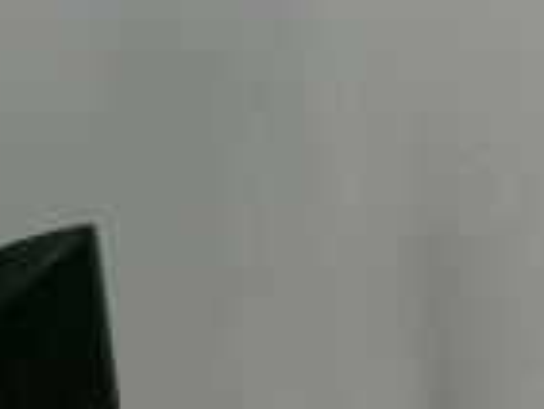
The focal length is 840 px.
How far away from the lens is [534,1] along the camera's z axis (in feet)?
0.71

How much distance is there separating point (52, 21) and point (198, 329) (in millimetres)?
93

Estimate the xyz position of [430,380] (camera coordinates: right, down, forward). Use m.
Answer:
(0.041, 0.045, 0.212)

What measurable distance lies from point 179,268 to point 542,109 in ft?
0.34

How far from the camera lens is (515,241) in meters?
0.21

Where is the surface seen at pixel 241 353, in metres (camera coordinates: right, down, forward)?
(-0.007, 0.038, 0.222)

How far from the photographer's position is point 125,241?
0.762ft

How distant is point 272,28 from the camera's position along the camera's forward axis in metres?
0.23

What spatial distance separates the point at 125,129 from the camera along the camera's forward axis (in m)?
0.24

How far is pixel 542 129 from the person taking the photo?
0.21m

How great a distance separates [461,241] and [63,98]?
0.371 ft

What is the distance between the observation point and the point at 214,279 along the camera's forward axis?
226 millimetres

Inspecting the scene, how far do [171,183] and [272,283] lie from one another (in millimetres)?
38

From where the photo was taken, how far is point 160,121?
234mm

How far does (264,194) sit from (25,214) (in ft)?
0.21

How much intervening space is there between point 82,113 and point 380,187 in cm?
8.2

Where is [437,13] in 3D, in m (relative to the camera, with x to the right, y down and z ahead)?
(0.045, -0.052, 0.222)

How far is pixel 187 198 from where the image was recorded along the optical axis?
23.0cm
